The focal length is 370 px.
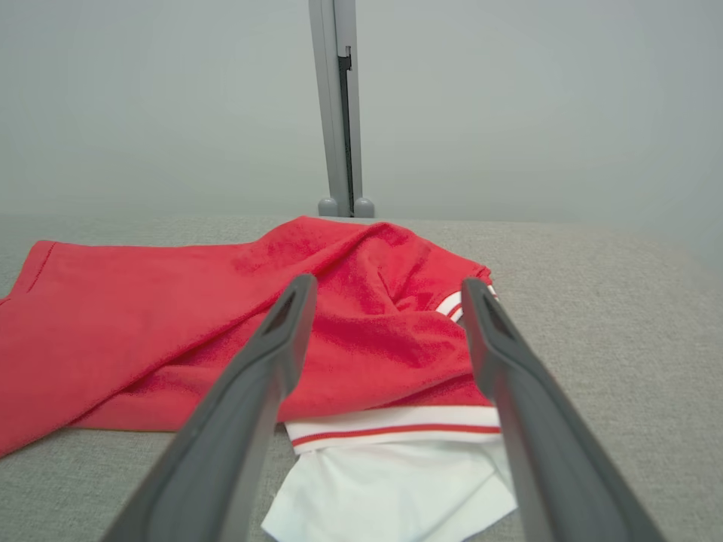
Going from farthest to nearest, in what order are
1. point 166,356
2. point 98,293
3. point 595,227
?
1. point 595,227
2. point 98,293
3. point 166,356

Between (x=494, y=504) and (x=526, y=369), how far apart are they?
0.148 m

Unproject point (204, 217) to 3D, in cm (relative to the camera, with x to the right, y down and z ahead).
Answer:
(-18.7, -6.4, 45.7)

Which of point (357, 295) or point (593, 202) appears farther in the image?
point (593, 202)

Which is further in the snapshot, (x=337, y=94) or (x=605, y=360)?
(x=337, y=94)

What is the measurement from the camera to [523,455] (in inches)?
2.58

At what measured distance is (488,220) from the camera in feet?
2.279

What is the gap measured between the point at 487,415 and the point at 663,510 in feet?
0.346

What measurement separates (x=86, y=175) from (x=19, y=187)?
0.601ft

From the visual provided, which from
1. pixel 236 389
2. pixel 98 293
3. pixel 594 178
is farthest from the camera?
pixel 594 178

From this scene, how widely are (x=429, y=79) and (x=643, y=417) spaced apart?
53.1 centimetres

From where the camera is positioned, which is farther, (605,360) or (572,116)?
(572,116)

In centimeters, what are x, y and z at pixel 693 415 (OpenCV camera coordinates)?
(21.0, 9.2, 21.2)

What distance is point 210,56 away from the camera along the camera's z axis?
59.8 centimetres

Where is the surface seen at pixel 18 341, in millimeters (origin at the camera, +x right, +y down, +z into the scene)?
(-228, 47, 255)

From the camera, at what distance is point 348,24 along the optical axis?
540 mm

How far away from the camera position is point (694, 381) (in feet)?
0.757

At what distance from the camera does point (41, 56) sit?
0.637m

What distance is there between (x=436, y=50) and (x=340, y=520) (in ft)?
1.942

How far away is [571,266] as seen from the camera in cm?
33.4

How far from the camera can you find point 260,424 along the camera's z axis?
71 mm

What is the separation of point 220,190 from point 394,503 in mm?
696

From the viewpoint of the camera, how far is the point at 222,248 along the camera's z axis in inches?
14.46
